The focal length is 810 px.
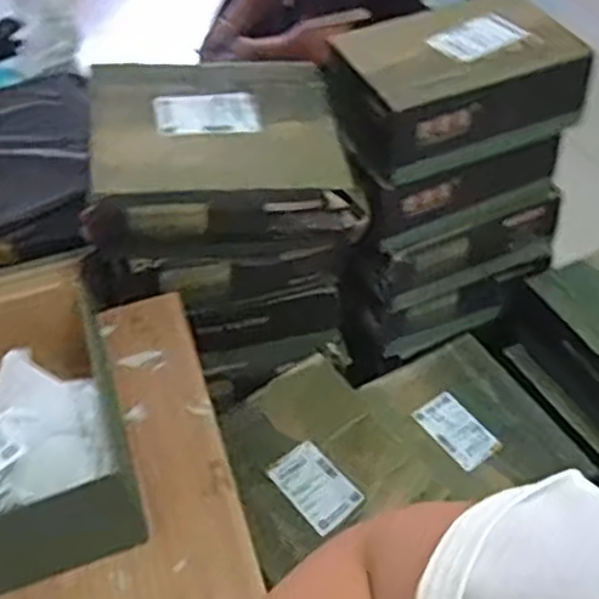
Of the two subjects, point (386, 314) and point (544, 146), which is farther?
point (386, 314)

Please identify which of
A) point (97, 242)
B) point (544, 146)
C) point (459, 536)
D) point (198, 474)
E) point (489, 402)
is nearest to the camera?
point (459, 536)

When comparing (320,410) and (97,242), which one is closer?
(97,242)

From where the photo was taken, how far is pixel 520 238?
130.6 cm

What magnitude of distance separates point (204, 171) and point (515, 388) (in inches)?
25.26

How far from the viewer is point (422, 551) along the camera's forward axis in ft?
1.152

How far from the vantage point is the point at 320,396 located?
3.930 ft

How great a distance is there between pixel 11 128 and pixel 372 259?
704 mm

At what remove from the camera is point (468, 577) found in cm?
28.6

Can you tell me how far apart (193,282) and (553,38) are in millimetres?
610

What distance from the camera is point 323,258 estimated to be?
3.750 ft

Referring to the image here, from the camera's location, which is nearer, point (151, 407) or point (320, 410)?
point (151, 407)

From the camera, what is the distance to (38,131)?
144.3cm

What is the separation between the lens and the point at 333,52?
3.657 feet

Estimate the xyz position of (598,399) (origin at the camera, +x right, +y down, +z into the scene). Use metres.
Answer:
(0.458, 0.151, 1.217)

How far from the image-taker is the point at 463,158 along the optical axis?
3.692 feet

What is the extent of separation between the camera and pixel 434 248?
1243 mm

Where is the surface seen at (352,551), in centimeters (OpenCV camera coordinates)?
(2.4, 10.8, 35.0)

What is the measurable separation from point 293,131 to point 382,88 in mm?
132

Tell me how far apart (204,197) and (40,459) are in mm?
385

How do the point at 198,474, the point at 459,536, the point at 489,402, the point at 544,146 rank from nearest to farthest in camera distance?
the point at 459,536
the point at 198,474
the point at 544,146
the point at 489,402

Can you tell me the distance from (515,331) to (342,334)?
29.3 cm

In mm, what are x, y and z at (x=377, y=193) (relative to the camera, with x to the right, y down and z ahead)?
(111, -149, 1124)
